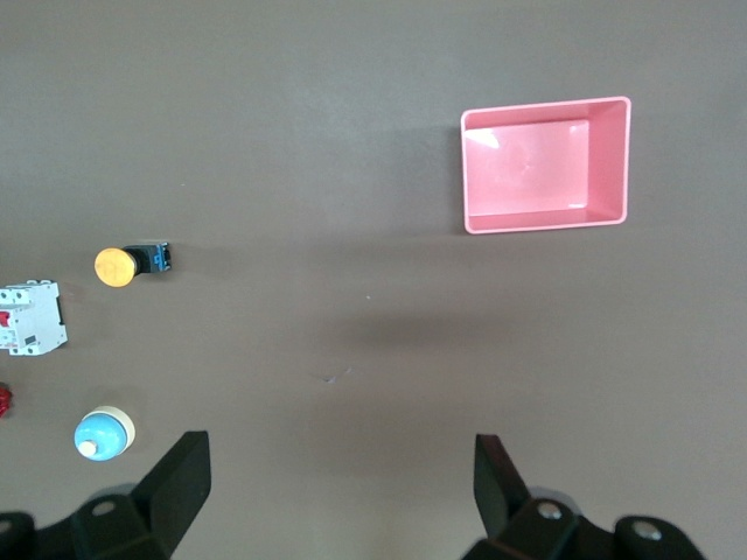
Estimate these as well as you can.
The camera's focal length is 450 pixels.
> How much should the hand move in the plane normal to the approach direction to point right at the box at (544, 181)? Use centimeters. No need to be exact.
The gripper should go 19 cm to the right and 13 cm up.
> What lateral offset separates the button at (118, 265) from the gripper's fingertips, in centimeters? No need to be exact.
About 24 cm to the left.
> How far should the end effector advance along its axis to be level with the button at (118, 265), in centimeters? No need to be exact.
29 cm.
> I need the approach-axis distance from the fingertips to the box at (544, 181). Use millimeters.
It's 319 mm.
